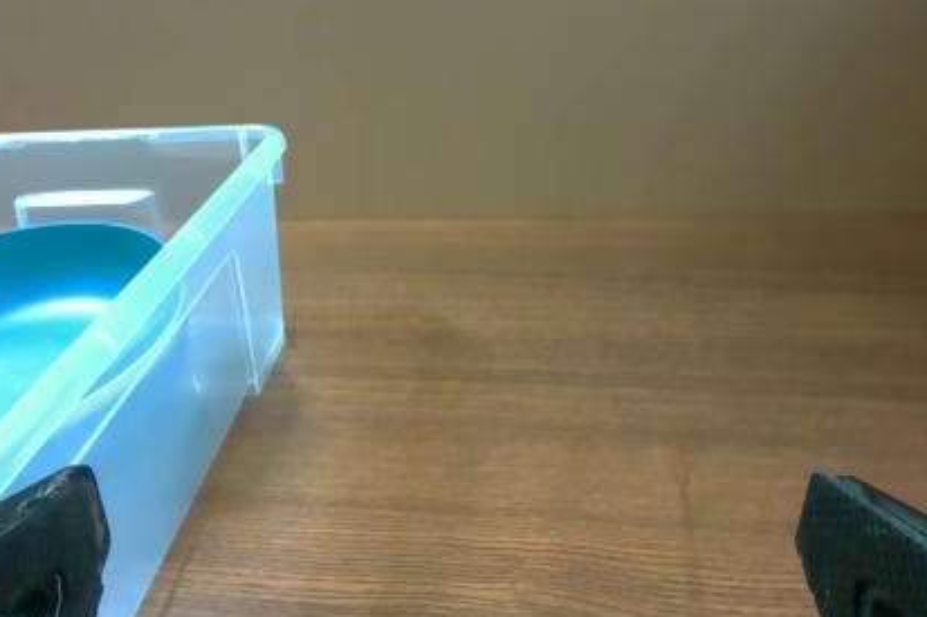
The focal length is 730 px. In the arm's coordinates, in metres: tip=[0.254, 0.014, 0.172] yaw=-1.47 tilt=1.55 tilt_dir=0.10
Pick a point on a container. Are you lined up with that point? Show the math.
Container: pixel (198, 321)
Going straight down, the gripper lands: below the image
Offset right in the image: about -0.129 m
Offset up in the image: about 0.208 m
Image right, in the arm's axes = (cos(yaw), sin(yaw)) = (cos(-1.47), sin(-1.47)) = (0.101, -0.995)
Image up, in the arm's axes = (-sin(yaw), cos(yaw)) = (0.995, 0.101)
Move = offset right * image right + offset up * image up = -0.129 * (0.101, -0.995) + 0.208 * (0.995, 0.101) = (0.194, 0.149) m
Goal = tip + move = (0.254, 0.014) + (0.194, 0.149) = (0.448, 0.163) m
Length of the move = sqrt(0.194^2 + 0.149^2) = 0.245 m
Lined up (within 0.02 m)? 0.245 >= 0.02, so no
